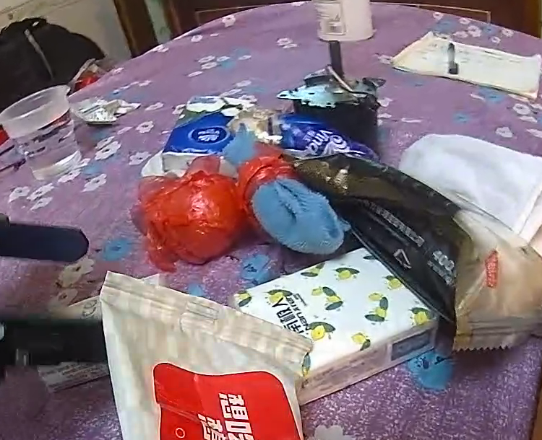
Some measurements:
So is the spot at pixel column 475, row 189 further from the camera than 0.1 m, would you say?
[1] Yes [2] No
[1]
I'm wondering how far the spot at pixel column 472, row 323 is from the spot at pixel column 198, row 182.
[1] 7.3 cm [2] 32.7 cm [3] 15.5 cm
[3]
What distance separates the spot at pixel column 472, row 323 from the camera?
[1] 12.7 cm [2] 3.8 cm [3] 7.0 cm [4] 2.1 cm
[1]
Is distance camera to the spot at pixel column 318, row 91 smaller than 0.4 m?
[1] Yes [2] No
[1]
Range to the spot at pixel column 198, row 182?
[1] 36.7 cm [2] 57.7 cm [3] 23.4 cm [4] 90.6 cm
[3]
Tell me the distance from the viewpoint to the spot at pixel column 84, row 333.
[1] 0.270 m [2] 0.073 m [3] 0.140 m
[3]
